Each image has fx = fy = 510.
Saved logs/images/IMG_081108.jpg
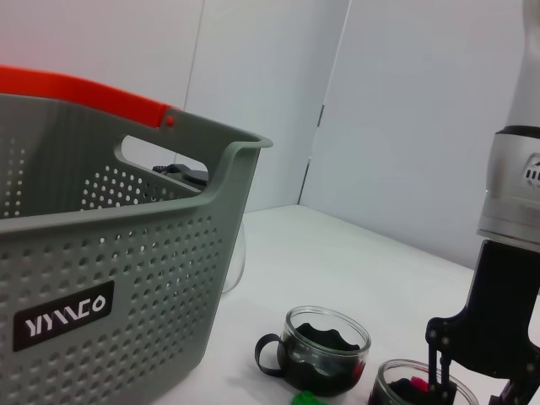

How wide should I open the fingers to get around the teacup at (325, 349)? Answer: 72 mm
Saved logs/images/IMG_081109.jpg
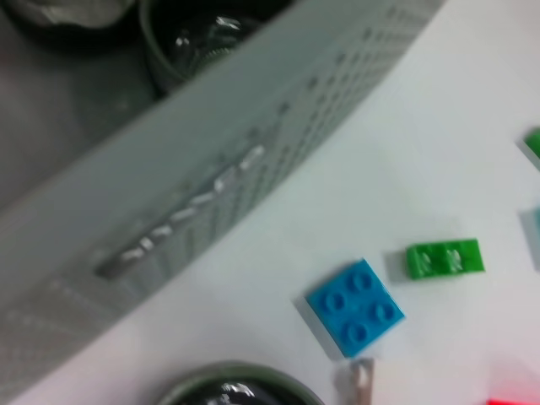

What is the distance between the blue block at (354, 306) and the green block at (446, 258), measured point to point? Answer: 50 mm
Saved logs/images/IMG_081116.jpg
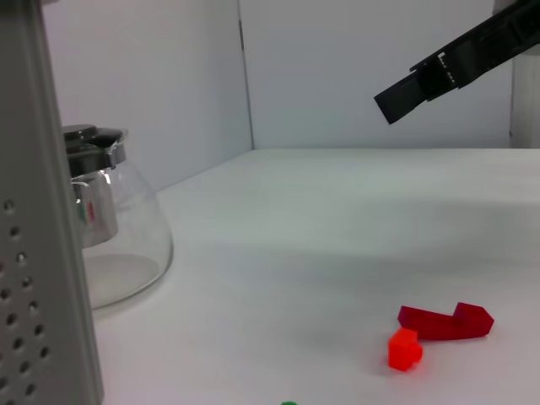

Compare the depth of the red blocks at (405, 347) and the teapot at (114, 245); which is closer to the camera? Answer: The red blocks
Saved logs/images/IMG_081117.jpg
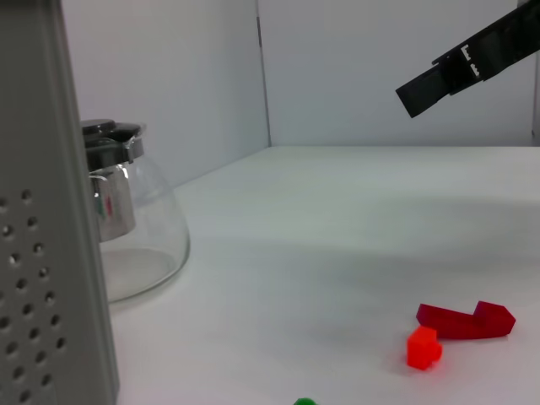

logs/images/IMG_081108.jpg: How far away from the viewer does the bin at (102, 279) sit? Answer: 274 mm
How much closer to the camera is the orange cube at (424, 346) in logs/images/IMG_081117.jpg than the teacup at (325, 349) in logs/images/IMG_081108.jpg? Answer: 148 mm
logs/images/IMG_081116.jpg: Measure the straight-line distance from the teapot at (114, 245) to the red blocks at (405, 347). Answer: 209 mm
